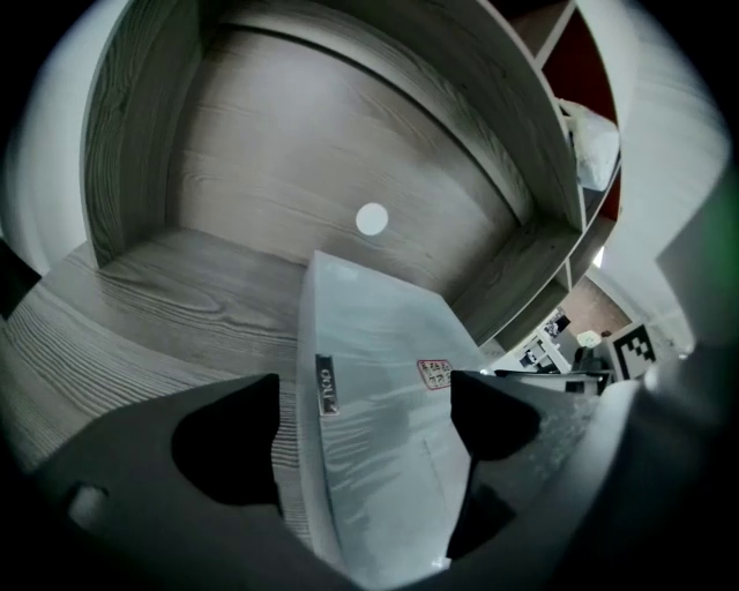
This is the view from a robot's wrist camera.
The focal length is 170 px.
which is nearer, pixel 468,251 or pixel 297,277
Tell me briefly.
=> That would be pixel 297,277.
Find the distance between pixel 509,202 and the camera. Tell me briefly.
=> Depth: 25.8 centimeters.
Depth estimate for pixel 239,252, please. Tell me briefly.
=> It's 21.4 centimeters away.
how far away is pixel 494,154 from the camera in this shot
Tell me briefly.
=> Roughly 19.2 centimeters.
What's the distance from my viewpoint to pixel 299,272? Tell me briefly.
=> Pixel 299,272 sits about 25.2 centimeters away.
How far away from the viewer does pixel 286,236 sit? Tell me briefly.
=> Looks like 23.3 centimeters.
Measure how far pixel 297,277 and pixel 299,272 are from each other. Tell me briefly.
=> It comes to 1.1 centimeters.
